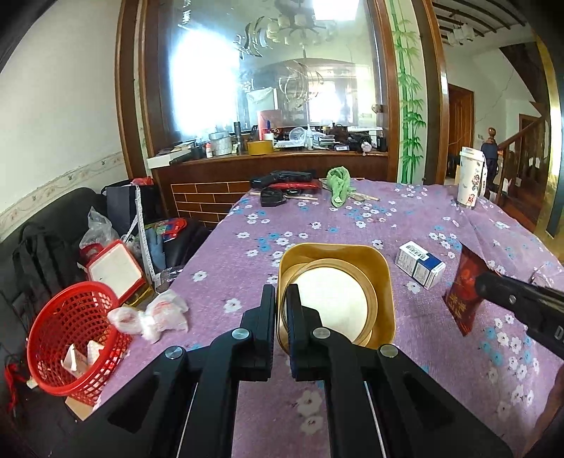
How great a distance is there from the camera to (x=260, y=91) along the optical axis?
0.883 metres

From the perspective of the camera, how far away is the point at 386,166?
31.54 inches

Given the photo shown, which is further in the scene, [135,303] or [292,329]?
[135,303]

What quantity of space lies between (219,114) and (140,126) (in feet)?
1.926

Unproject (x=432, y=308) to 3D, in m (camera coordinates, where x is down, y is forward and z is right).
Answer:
(0.097, 0.224, 0.201)

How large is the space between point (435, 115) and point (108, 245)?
63.23 inches

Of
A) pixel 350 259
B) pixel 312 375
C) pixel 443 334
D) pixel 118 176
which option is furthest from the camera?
pixel 118 176

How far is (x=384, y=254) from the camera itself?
338mm

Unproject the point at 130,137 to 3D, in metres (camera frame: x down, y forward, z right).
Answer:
(-0.620, 1.040, -0.958)

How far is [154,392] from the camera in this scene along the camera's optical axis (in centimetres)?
4.6

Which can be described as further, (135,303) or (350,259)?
(135,303)

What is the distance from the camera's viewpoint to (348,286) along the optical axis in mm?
122

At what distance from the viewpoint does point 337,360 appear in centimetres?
6.2

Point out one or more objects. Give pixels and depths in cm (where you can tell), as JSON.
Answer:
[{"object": "gold square container", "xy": [384, 294], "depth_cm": 11.0}, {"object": "black sofa", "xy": [79, 210]}, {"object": "red mesh basket", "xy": [71, 338]}, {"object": "crumpled white plastic bag", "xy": [155, 314], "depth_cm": 19.8}]

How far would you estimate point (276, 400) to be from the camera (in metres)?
0.156

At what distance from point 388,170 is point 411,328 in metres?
0.776

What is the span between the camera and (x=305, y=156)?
80.8 cm

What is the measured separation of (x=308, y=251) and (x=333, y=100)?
3.201 feet
